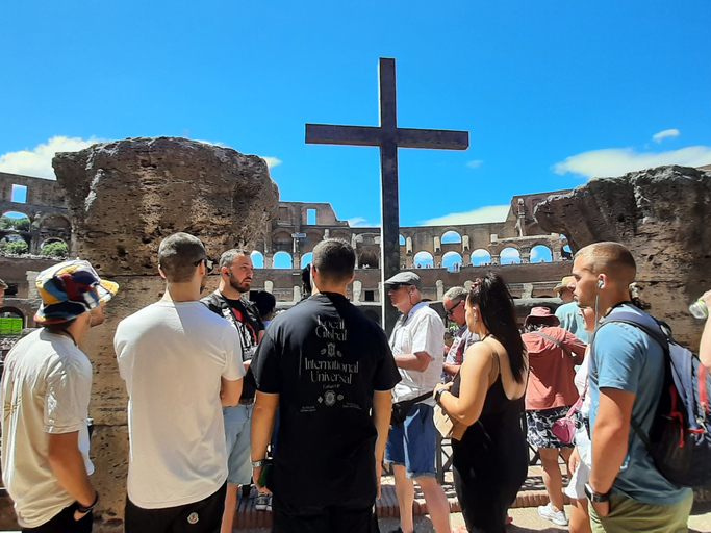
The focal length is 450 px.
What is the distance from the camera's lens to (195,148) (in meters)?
3.26

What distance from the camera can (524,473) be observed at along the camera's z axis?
2.30 metres

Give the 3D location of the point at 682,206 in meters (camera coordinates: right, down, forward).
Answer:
(2.91, -0.53, 3.92)

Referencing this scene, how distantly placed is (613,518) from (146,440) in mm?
1896

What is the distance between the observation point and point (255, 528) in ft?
10.9

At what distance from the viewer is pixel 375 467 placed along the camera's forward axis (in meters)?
1.95

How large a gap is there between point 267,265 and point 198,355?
1354 inches

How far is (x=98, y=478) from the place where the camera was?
3099mm

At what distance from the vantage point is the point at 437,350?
3195 mm

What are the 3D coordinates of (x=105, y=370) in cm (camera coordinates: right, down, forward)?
(-181, 75, 329)

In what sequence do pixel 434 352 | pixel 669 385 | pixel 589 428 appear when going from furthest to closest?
pixel 434 352
pixel 589 428
pixel 669 385

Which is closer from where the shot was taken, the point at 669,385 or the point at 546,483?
the point at 669,385

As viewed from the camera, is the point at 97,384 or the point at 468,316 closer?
the point at 468,316

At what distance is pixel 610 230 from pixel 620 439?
3.14 m

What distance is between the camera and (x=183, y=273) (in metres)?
2.06

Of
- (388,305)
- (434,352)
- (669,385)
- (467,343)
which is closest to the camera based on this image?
(669,385)

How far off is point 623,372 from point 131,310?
3.07 m

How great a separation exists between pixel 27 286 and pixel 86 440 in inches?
1139

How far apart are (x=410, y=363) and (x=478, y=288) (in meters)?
0.86

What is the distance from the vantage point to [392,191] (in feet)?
17.3

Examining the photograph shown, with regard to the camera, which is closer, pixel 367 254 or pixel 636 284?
pixel 636 284

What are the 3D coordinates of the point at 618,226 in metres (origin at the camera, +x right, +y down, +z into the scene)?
(2.50, -0.38, 4.19)

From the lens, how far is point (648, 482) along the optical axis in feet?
5.37
